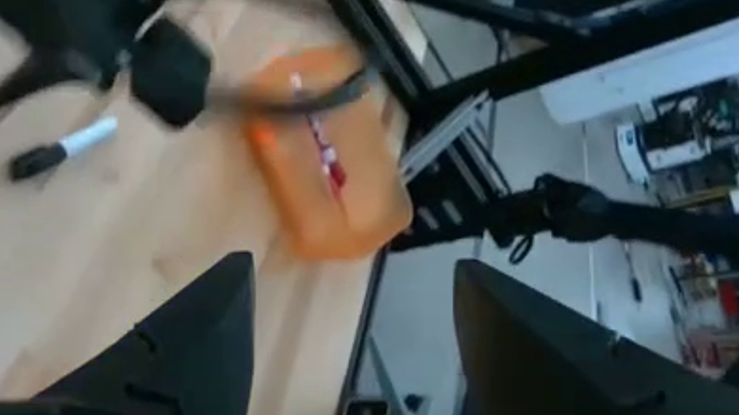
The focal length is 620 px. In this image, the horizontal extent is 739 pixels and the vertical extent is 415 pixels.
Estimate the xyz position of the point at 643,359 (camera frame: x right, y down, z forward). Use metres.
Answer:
(0.031, 0.017, 0.074)

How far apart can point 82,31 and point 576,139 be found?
520.1 centimetres

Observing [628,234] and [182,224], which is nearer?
[182,224]

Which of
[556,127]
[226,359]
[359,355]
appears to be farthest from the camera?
[556,127]

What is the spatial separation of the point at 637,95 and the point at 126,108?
435.6cm

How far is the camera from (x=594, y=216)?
85.6 cm

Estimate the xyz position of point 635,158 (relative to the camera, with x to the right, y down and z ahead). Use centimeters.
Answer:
(228.9, -43.7, 556.2)

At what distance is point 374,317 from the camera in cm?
63.0

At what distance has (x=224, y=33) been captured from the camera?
53.2 cm

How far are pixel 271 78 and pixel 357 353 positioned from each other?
26.8 centimetres

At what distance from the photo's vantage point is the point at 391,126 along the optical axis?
2.504 ft

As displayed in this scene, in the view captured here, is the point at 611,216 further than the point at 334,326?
Yes

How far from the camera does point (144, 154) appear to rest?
16.79 inches

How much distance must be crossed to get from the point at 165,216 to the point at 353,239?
0.193m

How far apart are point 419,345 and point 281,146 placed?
1878 mm

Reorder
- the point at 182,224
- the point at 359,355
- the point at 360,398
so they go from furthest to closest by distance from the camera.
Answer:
the point at 359,355 → the point at 360,398 → the point at 182,224

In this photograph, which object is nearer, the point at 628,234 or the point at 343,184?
the point at 343,184

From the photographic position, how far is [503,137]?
12.027ft

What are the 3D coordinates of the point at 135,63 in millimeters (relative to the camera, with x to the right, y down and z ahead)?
(-109, -67, 272)

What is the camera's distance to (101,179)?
0.391m

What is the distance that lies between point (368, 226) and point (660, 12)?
371 mm

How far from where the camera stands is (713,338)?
5.834 m

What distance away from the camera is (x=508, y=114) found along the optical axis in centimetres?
382.8
